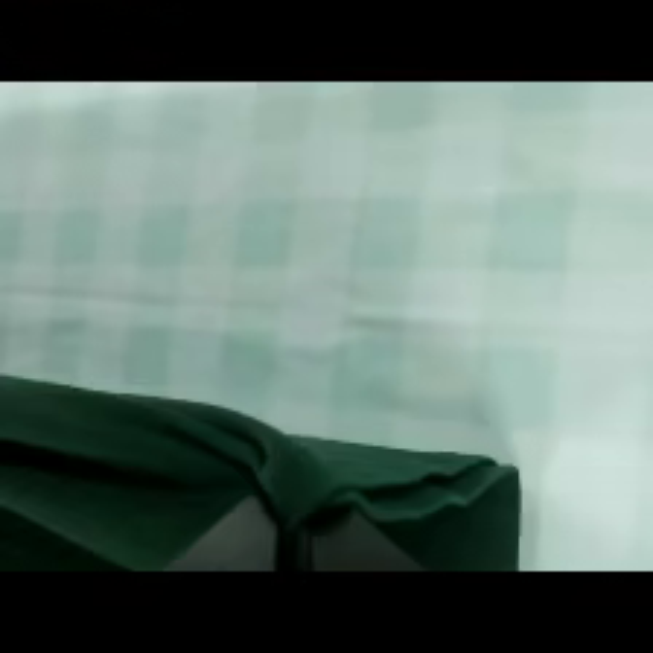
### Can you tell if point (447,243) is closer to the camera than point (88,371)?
Yes.

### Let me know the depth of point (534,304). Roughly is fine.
13 inches.

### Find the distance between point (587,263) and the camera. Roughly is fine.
13 inches.

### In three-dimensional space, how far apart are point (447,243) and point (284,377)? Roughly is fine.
5 inches.

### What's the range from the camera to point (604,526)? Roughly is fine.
12 inches.

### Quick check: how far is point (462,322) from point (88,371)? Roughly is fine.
10 inches.

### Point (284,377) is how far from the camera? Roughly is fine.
16 inches.

